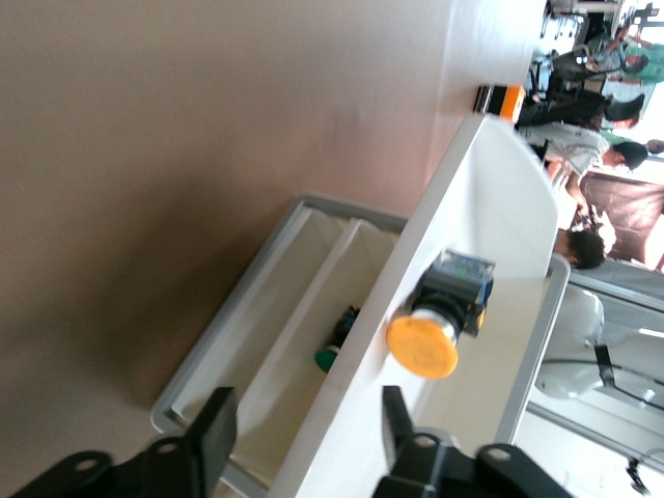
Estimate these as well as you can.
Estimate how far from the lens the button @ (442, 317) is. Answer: Roughly 0.217 m
